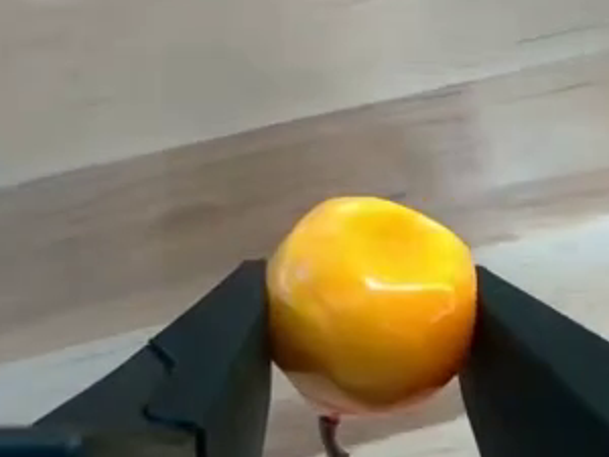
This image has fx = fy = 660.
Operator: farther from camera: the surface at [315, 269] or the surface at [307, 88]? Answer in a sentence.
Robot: Between the surface at [307, 88] and the surface at [315, 269], the one that lies farther from the camera is the surface at [307, 88].
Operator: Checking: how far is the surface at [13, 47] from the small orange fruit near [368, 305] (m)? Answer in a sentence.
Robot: Between the surface at [13, 47] and the small orange fruit near [368, 305], the distance is 0.129 meters.
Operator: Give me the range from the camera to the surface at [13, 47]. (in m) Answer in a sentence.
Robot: The surface at [13, 47] has a depth from the camera of 0.164 meters.
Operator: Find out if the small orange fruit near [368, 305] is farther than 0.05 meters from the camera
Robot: Yes.
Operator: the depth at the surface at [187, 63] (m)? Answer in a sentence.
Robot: Seen from the camera, the surface at [187, 63] lies at a depth of 0.168 meters.
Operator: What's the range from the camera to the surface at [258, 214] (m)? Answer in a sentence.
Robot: From the lens, the surface at [258, 214] is about 0.173 meters away.
